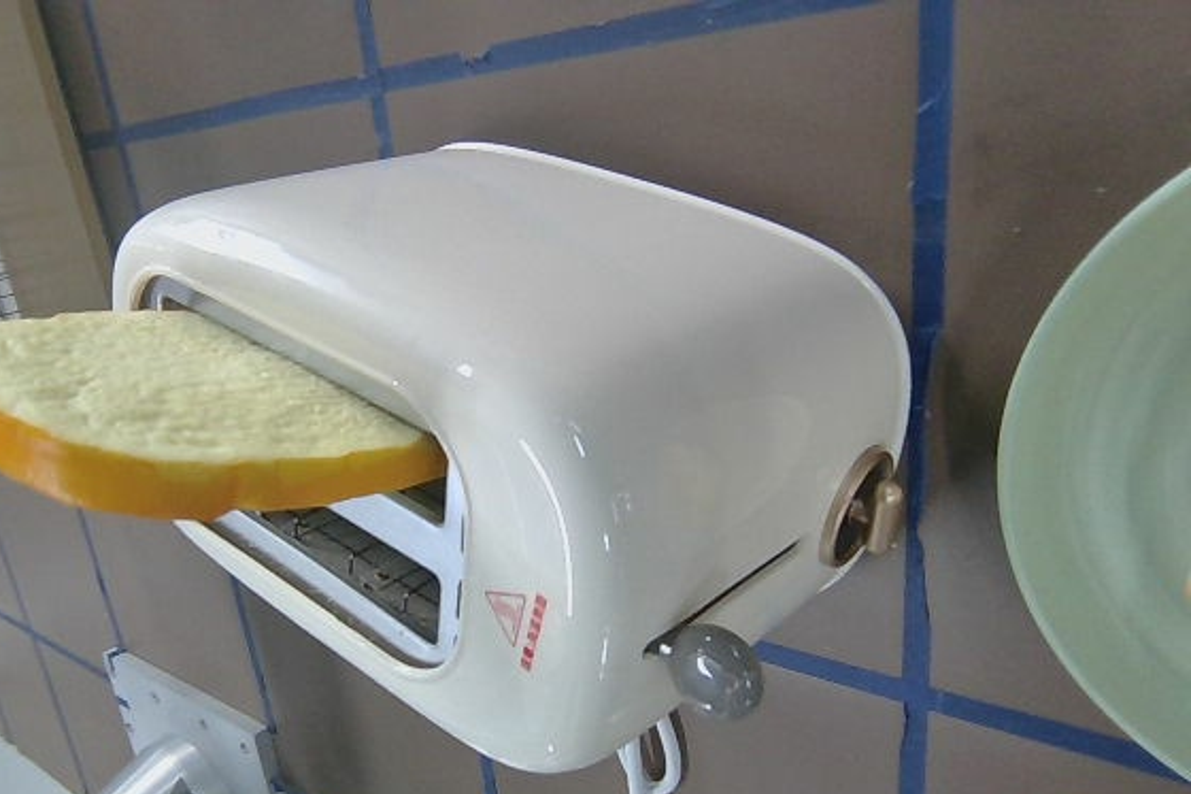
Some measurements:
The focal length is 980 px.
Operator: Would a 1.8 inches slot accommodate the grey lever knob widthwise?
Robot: yes
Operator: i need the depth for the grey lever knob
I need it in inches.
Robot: That's 9 inches.
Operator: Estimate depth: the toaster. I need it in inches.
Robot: Its depth is about 9 inches.
